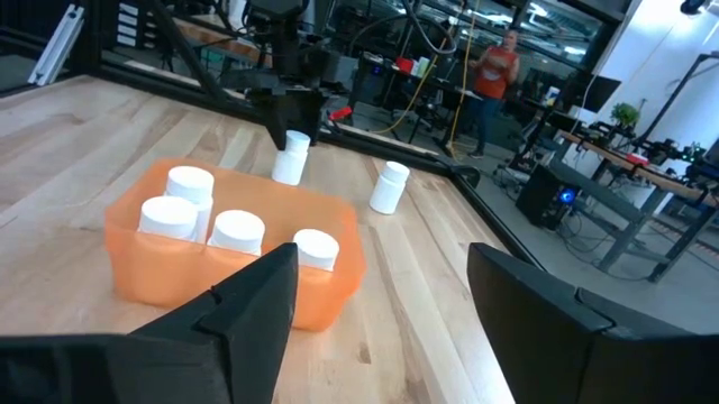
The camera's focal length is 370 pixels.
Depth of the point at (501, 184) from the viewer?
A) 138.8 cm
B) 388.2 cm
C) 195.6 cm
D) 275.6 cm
B)
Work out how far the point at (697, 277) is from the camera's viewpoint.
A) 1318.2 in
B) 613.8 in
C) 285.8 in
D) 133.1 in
D)
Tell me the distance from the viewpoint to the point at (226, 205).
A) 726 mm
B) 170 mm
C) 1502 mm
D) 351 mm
D)
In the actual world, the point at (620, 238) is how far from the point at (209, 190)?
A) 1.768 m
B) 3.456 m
B)
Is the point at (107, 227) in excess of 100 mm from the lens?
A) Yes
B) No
A)
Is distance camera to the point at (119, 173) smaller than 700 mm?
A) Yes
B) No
A)
